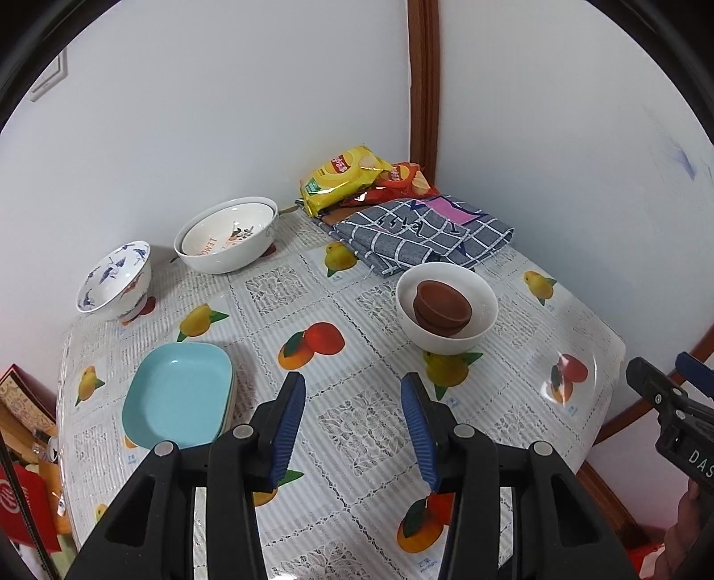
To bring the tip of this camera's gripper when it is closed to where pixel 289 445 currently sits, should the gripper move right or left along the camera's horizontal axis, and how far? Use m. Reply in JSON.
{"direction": "left", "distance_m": 0.021}

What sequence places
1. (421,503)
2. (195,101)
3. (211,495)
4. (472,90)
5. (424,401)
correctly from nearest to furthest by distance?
(211,495), (424,401), (421,503), (195,101), (472,90)

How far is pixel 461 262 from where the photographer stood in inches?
15.79

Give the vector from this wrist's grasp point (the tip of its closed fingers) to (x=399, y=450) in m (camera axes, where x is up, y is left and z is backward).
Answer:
(-0.103, -0.046, -0.112)

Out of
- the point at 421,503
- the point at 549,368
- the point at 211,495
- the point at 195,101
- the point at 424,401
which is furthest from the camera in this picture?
the point at 195,101

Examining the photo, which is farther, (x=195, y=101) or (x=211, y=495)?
(x=195, y=101)

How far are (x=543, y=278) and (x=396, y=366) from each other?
1.045 ft

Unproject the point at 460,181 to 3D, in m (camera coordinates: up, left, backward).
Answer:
(0.339, -0.284, -0.625)

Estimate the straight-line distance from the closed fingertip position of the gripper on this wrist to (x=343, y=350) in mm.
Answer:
196

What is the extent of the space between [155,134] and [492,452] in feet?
1.951

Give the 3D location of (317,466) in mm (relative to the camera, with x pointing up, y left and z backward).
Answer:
(-152, 34, -235)

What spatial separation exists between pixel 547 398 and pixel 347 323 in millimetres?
276

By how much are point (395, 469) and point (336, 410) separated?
88 millimetres

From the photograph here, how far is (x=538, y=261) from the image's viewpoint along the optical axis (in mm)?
534

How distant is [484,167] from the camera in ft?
1.775

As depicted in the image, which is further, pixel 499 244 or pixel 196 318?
pixel 499 244

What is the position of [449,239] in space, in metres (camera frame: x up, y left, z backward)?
(0.116, -0.158, -0.421)

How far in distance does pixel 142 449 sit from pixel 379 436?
28.8cm

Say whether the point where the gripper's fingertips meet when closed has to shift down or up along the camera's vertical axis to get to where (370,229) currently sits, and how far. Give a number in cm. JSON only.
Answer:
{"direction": "up", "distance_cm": 15.7}

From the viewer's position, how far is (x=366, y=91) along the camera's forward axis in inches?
19.14

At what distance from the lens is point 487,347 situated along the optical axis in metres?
0.318

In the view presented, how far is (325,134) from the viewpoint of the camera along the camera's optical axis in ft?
1.702

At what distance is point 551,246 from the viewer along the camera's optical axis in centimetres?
48.2

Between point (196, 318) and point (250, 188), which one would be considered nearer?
point (196, 318)

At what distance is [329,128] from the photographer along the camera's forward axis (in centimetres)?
51.4

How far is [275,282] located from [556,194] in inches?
22.66

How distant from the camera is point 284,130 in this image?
46.6cm
